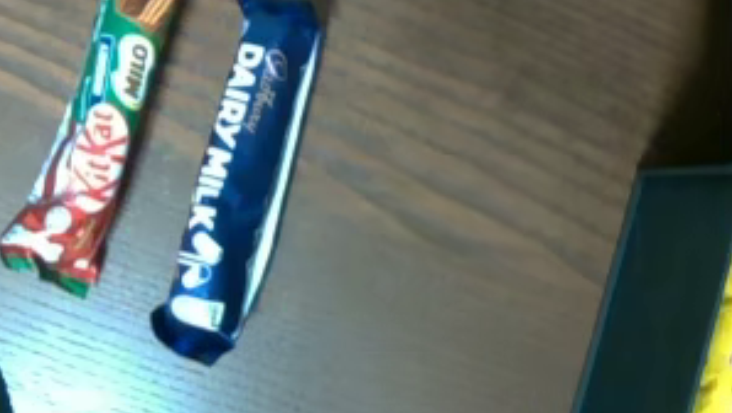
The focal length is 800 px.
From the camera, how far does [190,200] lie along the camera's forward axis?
1.075 feet

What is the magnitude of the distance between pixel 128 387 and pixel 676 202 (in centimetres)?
23.0

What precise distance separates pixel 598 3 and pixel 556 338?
0.476 feet

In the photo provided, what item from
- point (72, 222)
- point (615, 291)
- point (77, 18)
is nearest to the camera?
point (72, 222)

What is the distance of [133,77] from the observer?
0.298 metres

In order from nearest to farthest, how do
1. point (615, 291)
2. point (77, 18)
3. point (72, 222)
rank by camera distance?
point (72, 222), point (77, 18), point (615, 291)

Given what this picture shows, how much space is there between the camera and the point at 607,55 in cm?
34.2

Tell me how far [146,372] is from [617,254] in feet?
0.662

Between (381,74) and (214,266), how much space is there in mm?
104

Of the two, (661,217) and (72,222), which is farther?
(661,217)

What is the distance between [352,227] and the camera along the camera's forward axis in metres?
0.334

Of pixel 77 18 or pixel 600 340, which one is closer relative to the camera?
pixel 77 18

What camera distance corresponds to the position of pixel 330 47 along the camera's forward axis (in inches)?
13.01

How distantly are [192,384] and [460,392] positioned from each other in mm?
110

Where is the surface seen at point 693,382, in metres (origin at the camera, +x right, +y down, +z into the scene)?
(0.110, 0.058, 0.273)

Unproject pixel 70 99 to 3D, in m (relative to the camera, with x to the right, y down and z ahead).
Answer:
(-0.120, -0.044, 0.321)

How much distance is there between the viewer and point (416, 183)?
13.23 inches

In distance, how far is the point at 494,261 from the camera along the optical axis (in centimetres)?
34.1

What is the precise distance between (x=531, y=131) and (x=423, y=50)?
0.190ft

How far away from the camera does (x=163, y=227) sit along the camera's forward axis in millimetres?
327

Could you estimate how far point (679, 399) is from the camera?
0.911 feet

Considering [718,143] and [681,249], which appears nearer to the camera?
[681,249]

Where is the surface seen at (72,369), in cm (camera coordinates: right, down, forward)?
(-11.7, 6.4, 32.6)
